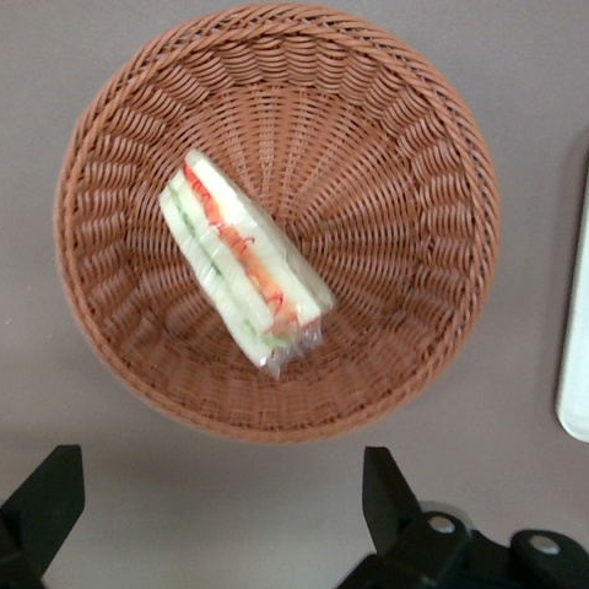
### Which way should the camera pan to bring the basket seen at (406, 221) to the middle of the frame: left or right? Answer in JSON.
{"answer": "right"}

### Does the basket seen at (406, 221) come after or before the image centre in a right-to-left scan? Answer in JSON.
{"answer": "before"}

